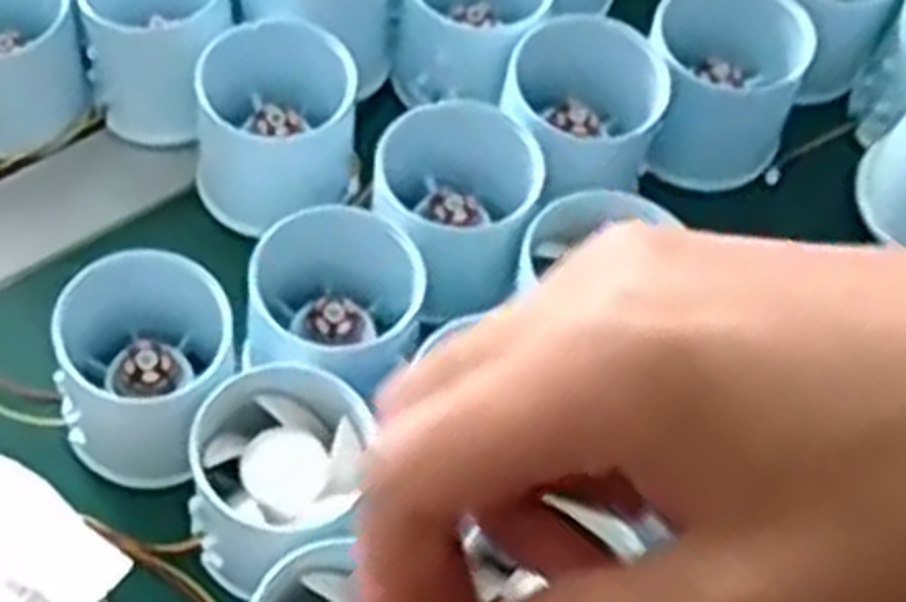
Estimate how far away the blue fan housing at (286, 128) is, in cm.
46.8
